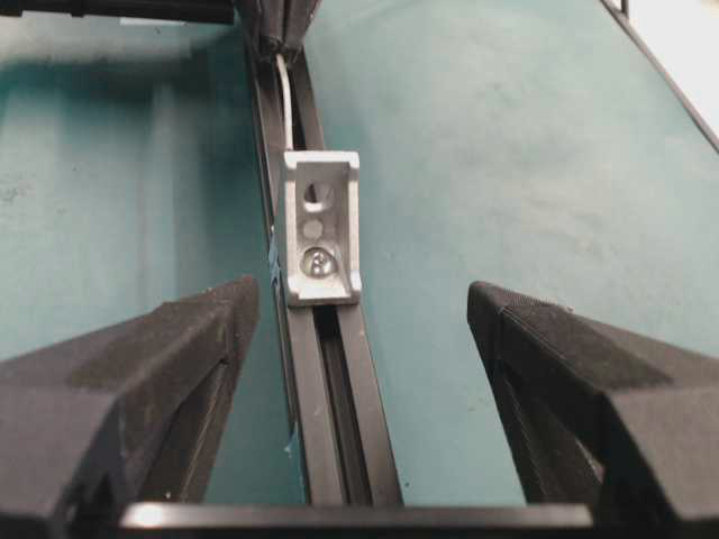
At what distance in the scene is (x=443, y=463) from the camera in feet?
0.651

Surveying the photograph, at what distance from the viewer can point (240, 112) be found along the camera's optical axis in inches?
11.36

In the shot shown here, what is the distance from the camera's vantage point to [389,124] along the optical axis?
30.0cm

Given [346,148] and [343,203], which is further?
[346,148]

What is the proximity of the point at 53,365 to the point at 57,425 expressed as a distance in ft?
0.065

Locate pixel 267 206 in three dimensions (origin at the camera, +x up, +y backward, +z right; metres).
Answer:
(0.018, -0.217, -0.024)

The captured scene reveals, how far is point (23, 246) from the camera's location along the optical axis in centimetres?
22.7

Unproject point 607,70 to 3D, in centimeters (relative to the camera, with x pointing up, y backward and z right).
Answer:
(9.7, -35.4, 12.9)

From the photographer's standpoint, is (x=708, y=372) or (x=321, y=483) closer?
(x=708, y=372)

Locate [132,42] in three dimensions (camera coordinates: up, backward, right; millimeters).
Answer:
(97, -311, -94)

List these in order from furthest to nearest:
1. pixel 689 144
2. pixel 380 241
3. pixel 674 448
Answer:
pixel 689 144 → pixel 380 241 → pixel 674 448

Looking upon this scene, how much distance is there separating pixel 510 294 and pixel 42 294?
0.144 metres

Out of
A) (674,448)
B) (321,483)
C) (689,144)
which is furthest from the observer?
(689,144)

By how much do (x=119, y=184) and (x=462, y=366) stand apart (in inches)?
5.26

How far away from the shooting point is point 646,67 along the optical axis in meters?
0.362

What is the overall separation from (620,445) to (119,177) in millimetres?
208

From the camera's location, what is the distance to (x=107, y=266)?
226 millimetres

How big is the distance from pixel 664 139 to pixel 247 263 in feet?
0.664

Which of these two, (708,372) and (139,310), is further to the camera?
(139,310)

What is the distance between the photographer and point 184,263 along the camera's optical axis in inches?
9.13

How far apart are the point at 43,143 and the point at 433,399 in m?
0.167

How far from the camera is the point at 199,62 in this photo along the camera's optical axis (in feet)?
1.010

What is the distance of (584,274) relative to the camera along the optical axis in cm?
25.6
